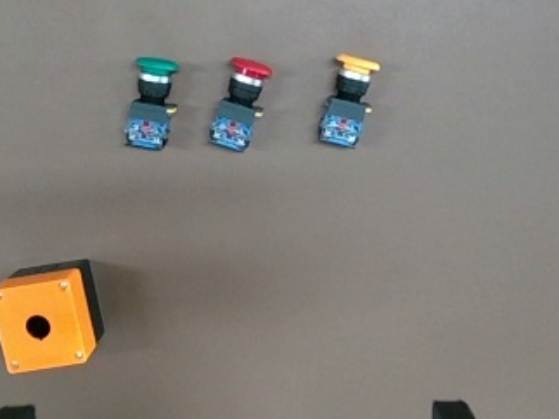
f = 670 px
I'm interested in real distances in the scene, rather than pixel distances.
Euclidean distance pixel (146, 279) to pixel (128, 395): 4.7 inches
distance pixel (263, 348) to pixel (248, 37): 11.6 inches
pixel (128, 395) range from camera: 26.3 inches
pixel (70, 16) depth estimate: 23.2 inches
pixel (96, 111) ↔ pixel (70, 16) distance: 3.4 inches
